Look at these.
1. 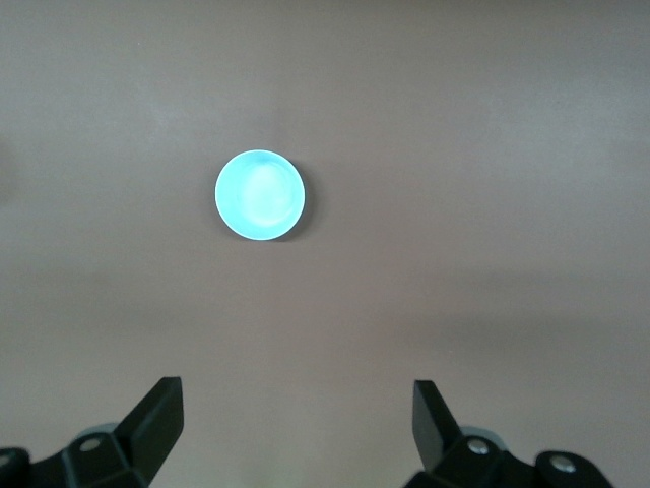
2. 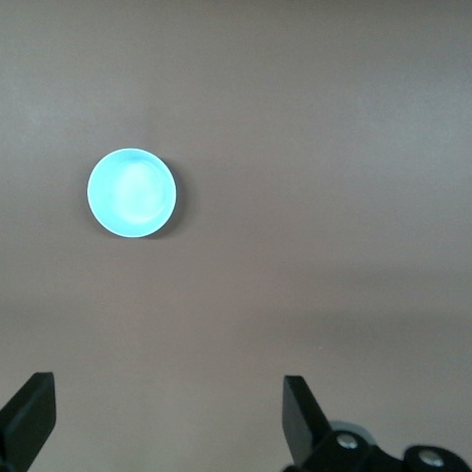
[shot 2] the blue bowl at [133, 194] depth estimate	564 mm
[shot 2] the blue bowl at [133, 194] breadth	122 mm
